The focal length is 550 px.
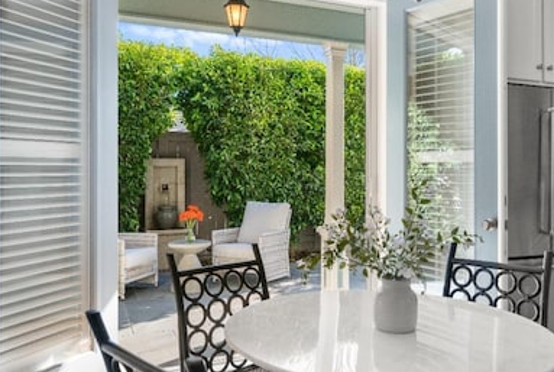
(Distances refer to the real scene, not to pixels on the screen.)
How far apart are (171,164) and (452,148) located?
4243 mm

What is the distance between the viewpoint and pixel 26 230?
2.58 meters

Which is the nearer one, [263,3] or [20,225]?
[20,225]

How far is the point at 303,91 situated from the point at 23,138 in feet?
15.9

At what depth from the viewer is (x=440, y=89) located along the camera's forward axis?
3.35 metres

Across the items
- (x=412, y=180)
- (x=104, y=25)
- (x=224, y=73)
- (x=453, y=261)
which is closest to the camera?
(x=453, y=261)

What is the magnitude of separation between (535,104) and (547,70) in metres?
0.30

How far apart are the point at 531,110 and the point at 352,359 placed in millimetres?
2441

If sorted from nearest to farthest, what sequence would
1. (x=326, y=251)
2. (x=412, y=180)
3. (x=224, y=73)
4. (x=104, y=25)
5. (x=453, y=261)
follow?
1. (x=326, y=251)
2. (x=453, y=261)
3. (x=104, y=25)
4. (x=412, y=180)
5. (x=224, y=73)

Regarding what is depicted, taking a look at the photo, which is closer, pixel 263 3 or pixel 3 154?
pixel 3 154

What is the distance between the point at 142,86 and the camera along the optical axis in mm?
6453

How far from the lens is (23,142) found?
8.45 feet

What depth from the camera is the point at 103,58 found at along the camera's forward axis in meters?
2.88

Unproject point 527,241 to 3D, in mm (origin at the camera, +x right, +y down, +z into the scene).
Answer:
(1499, 330, 3195)

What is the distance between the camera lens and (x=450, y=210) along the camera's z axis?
3242 millimetres

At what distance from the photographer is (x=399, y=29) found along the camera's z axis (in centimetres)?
358

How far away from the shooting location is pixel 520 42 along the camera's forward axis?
3.23m

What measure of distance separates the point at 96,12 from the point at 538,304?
2.43 m

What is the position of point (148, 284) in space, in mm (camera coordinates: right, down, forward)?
(-1347, 1038, 6119)

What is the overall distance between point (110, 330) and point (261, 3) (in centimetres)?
305

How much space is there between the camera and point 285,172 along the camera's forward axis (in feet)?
23.0

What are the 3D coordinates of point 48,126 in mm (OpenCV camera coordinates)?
(-1048, -279, 2685)

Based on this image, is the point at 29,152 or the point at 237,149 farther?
the point at 237,149
